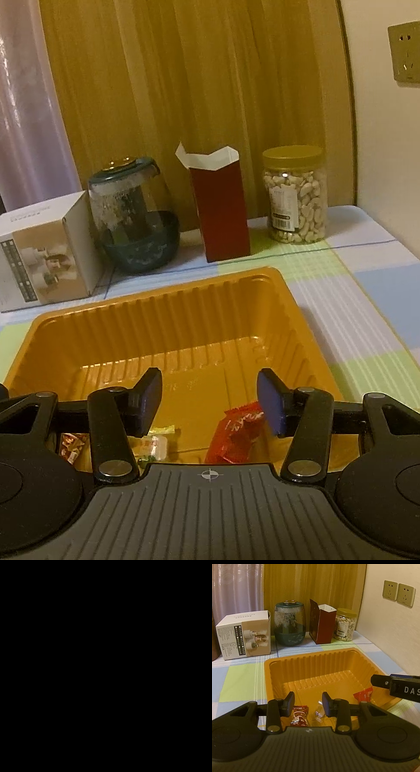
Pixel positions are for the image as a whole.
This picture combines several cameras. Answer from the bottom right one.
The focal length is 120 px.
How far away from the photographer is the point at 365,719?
7.1 cm

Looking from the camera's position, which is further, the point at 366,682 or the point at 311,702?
the point at 366,682

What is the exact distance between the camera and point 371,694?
0.261 meters

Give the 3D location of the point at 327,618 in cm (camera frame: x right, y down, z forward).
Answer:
(4.4, -18.4, 41.6)

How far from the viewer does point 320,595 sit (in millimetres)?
472

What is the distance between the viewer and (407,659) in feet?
1.267

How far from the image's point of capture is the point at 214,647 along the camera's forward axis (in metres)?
0.317

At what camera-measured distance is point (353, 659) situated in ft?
1.155

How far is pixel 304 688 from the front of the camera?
0.986ft

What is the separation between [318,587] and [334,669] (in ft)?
1.236

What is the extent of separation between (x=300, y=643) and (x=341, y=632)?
18.9cm

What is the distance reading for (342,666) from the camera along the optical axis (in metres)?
0.358

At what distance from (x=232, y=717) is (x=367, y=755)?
0.081m

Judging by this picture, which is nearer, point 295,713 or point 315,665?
point 295,713

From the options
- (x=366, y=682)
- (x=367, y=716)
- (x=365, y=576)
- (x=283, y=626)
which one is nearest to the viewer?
(x=367, y=716)

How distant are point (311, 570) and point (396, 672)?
54.1cm

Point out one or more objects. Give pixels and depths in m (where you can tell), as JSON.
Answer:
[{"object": "orange tray", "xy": [344, 661], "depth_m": 0.352}, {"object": "clear candy", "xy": [319, 712]}, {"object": "brown candy", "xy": [299, 716], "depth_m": 0.221}, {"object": "red candy", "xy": [363, 694], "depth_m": 0.260}]

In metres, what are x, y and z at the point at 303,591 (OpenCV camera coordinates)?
(-0.048, -0.329, 0.439)
